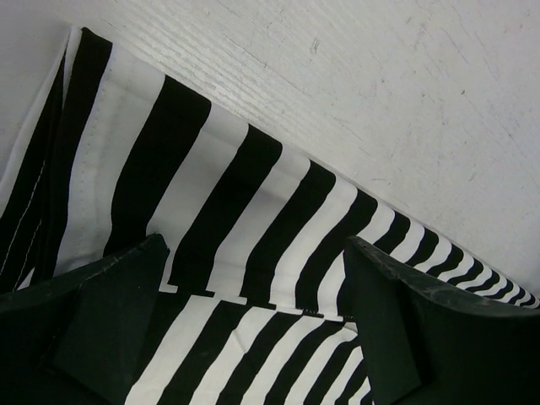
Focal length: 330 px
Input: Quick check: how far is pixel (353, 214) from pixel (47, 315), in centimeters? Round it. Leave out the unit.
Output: 16
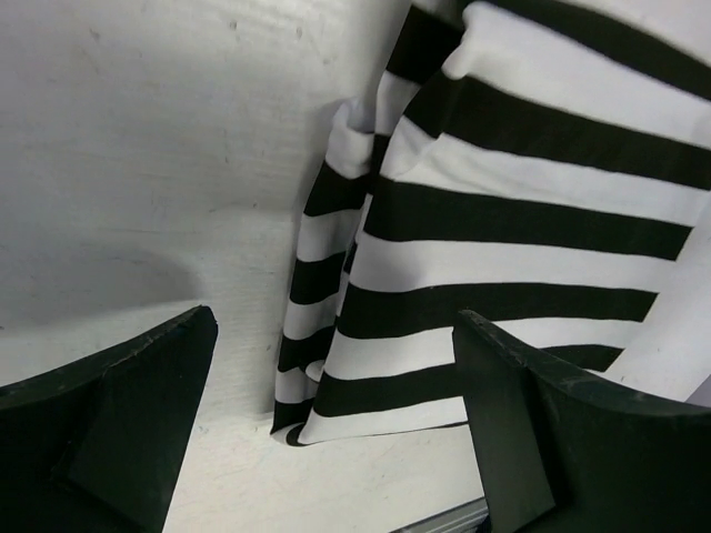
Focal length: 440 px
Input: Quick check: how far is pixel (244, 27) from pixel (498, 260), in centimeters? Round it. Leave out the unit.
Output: 13
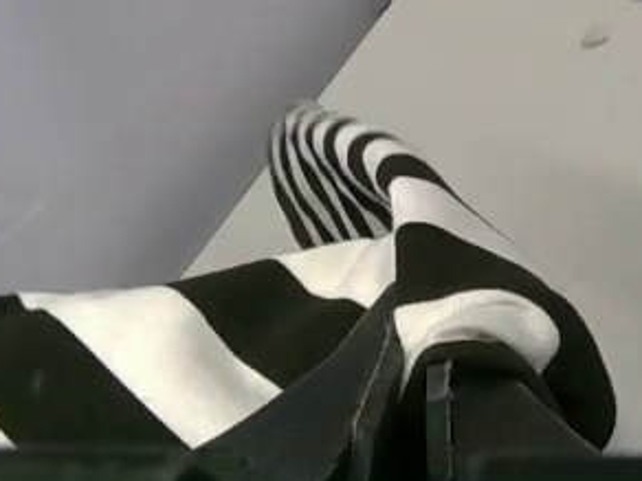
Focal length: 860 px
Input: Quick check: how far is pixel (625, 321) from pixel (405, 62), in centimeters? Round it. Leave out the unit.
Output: 40
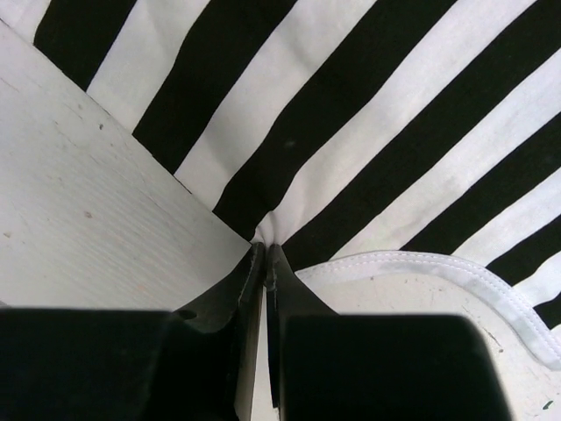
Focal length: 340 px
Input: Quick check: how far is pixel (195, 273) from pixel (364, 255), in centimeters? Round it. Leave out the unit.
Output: 8
